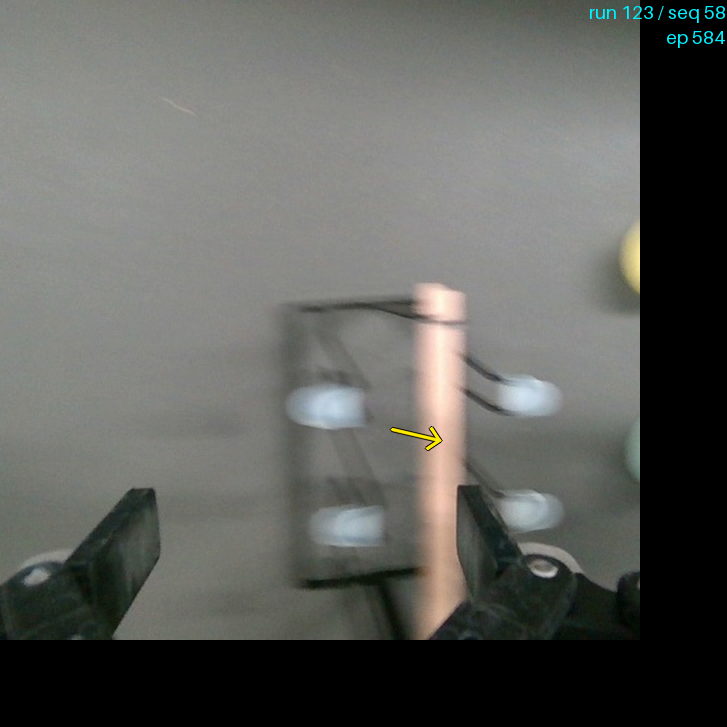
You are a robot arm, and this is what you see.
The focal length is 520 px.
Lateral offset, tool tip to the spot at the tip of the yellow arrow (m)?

0.06 meters right.

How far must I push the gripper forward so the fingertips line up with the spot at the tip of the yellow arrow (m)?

The spot at the tip of the yellow arrow: 0.09 meters.

